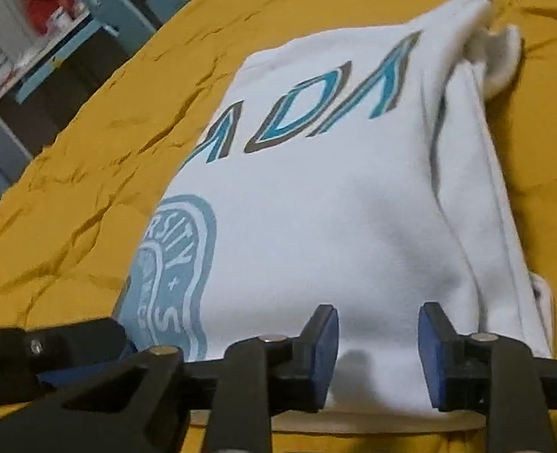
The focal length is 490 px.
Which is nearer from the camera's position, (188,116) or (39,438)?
(39,438)

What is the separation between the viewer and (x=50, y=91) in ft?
7.78

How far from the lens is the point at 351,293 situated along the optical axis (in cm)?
16.4

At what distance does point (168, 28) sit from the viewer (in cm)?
92.3

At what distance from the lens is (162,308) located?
0.22 meters

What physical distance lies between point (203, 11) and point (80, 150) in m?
0.40

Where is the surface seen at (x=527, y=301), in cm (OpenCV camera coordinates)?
(7.4, 2.4, 13.5)

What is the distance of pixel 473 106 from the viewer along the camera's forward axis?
0.19 metres

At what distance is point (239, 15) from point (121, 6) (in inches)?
24.37

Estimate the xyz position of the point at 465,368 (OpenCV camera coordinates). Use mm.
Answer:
(36, 29, 91)

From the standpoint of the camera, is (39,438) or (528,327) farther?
(528,327)

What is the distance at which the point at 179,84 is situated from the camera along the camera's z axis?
591mm

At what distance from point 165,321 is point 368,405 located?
4.58 inches

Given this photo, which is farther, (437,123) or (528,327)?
(437,123)

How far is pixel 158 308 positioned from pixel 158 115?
375 millimetres

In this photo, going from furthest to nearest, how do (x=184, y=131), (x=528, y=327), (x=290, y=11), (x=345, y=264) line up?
(x=290, y=11) → (x=184, y=131) → (x=345, y=264) → (x=528, y=327)

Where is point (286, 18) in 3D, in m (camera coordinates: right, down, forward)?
(0.002, -0.239, 0.541)

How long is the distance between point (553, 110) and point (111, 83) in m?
0.80

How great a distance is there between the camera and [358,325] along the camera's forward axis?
0.513ft

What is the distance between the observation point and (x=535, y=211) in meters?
0.17

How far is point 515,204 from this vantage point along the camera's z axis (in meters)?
0.18

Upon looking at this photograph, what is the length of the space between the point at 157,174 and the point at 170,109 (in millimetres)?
151

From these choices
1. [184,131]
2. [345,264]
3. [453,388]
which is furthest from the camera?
[184,131]
